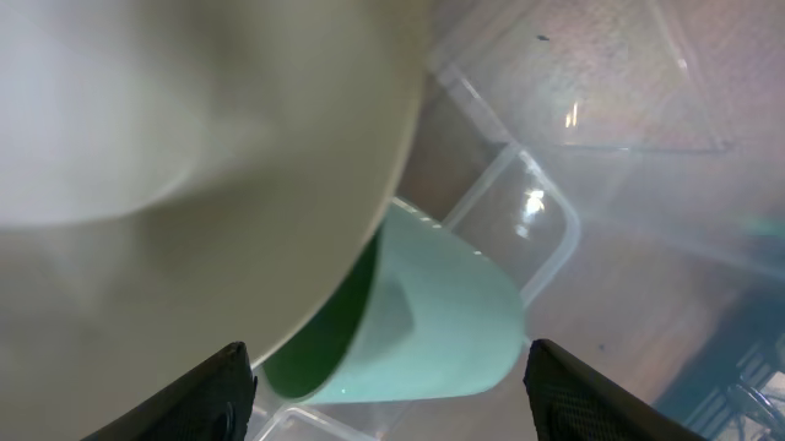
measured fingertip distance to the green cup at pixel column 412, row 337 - 2.4 centimeters
